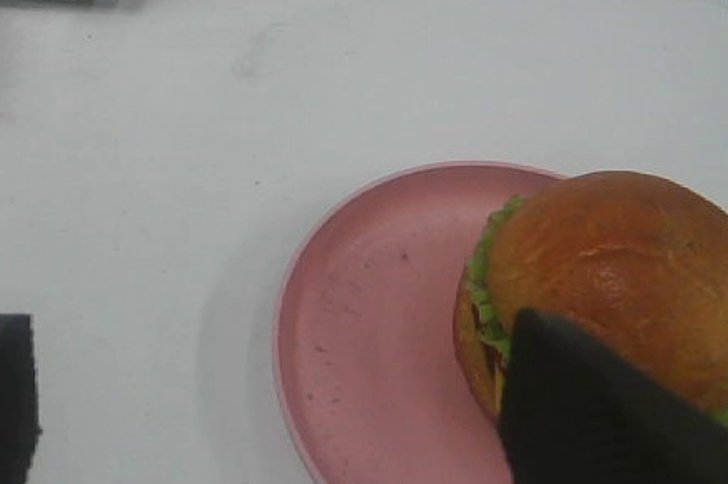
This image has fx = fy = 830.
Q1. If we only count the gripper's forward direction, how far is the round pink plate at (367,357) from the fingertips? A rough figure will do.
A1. Around 22 cm

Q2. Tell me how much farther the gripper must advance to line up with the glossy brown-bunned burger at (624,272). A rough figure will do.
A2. Around 16 cm

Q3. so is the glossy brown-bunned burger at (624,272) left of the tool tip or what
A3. No

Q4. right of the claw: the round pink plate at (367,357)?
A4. Yes

